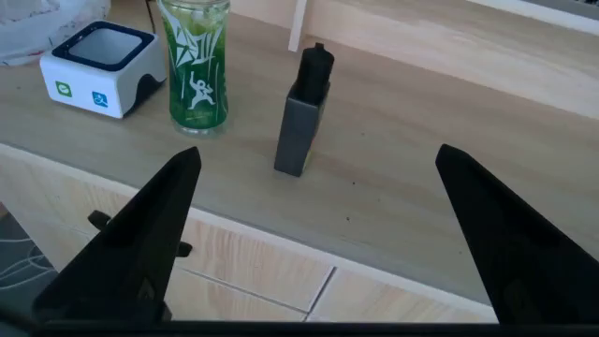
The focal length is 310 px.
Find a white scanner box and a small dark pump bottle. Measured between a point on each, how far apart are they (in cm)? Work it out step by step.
White scanner box: pixel (103, 69), depth ≈ 34.8 cm
Small dark pump bottle: pixel (306, 96), depth ≈ 29.8 cm
Gap across the image ≈ 23.4 cm
Depth gap = 34.8 - 29.8 = 5.0 cm
Distance = √(gap across the image² + depth gap²) = √(23.4² + 5.0²) = 23.9 cm
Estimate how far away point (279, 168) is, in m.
0.37
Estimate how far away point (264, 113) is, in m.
0.45
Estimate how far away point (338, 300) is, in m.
0.39
